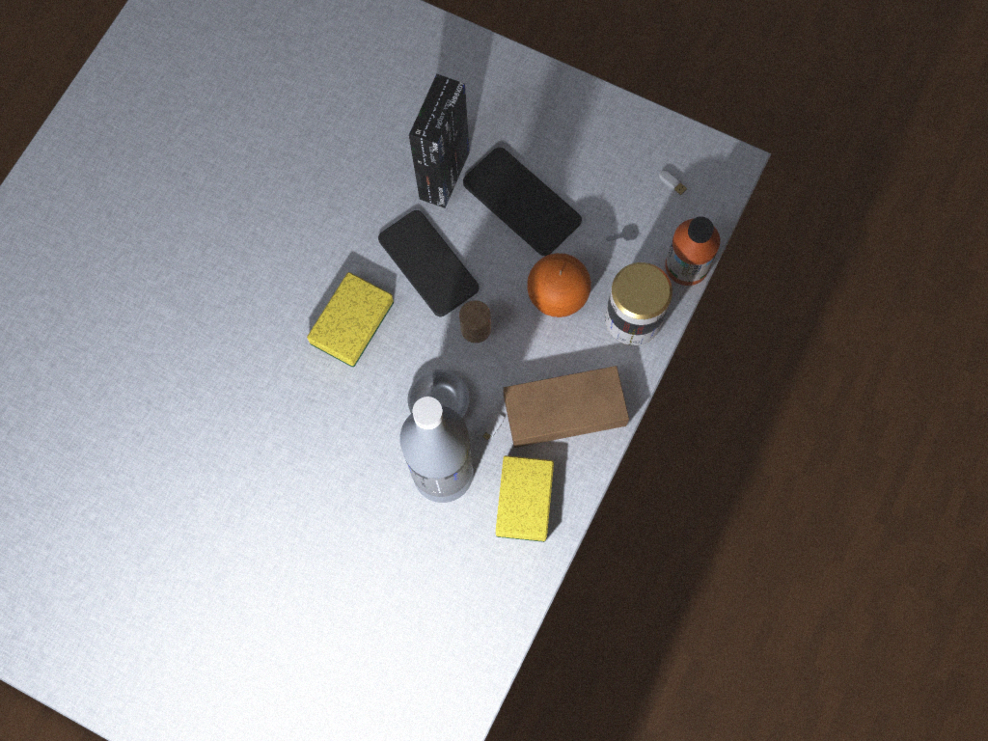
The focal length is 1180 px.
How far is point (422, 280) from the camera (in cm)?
154.7
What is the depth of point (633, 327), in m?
1.46
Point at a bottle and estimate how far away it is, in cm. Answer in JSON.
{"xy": [437, 451], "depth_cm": 126.4}
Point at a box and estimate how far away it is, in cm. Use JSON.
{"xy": [565, 406], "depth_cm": 146.4}
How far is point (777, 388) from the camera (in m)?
2.37
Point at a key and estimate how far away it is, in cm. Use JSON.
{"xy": [625, 234], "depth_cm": 156.8}
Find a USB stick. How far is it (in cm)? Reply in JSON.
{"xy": [672, 181], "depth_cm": 158.4}
